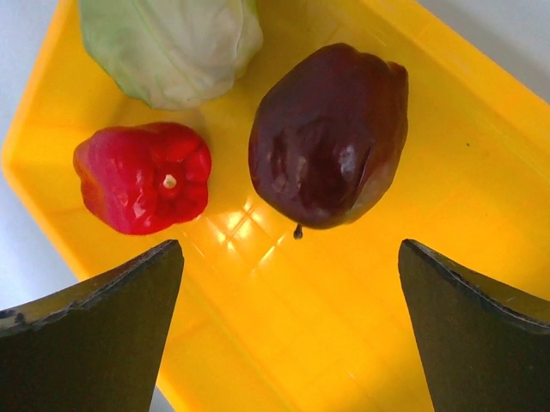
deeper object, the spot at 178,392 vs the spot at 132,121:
The spot at 132,121.
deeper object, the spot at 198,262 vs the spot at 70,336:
The spot at 198,262.
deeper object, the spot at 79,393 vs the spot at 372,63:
The spot at 372,63.
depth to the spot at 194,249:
0.278 m.
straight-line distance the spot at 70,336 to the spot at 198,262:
0.202 m.
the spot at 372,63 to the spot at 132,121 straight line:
0.207 m.
